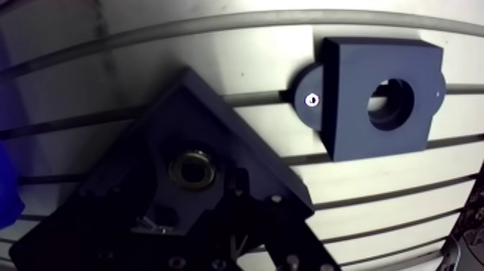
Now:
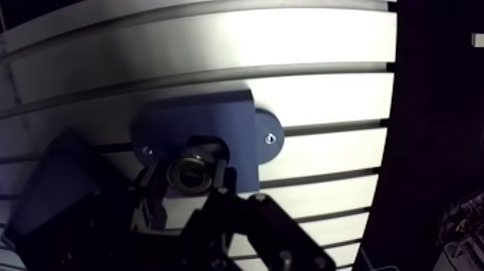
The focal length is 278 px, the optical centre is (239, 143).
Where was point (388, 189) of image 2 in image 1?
hidden
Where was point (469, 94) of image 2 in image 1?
out of view
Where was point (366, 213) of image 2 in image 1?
[472, 181]
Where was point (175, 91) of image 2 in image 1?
[354, 31]
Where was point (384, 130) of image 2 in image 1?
out of view
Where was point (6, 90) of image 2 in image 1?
[83, 16]
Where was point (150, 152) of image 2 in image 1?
[316, 102]
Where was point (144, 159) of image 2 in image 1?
[308, 112]
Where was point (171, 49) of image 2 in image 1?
out of view
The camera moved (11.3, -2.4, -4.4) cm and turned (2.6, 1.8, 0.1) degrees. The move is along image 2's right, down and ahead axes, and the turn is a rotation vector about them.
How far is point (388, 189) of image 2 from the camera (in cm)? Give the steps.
Match in image 1: hidden, so can't triangulate
Estimated depth ≈ 146.9 cm
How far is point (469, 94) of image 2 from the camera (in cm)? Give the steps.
Match in image 1: out of view, so can't triangulate
Estimated depth ≈ 120.5 cm
